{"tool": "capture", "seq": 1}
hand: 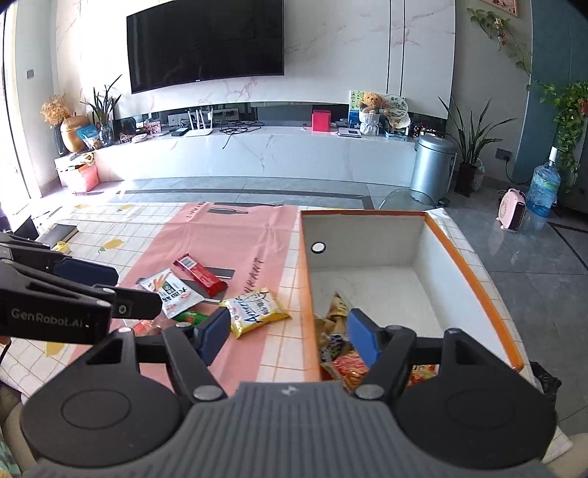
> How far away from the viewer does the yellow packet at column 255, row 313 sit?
I'd say 37.9 cm.
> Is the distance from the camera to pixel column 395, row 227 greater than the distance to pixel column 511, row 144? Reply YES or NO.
NO
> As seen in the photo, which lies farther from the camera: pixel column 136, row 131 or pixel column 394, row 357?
Pixel column 136, row 131 sits farther back.
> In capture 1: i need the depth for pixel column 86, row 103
About 167.5 cm from the camera.
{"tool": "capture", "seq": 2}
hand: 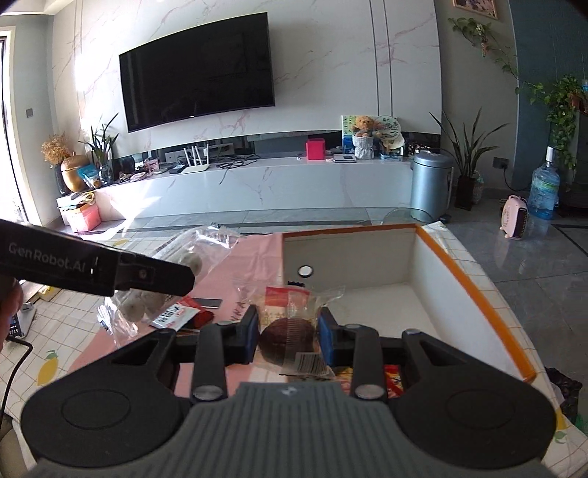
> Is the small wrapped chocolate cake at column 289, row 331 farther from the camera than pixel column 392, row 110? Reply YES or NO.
NO
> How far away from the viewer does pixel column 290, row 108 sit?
The camera is 172.9 cm from pixel column 290, row 108.
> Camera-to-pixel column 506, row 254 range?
118.4 cm or so.
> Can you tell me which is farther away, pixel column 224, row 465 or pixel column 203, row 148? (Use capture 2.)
It would be pixel column 203, row 148.
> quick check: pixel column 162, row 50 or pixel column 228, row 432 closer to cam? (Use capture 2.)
Pixel column 228, row 432 is the nearer one.
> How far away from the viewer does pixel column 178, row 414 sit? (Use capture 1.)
Roughly 4.6 cm from the viewpoint.
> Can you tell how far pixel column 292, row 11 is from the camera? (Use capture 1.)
Close to 131.0 cm.
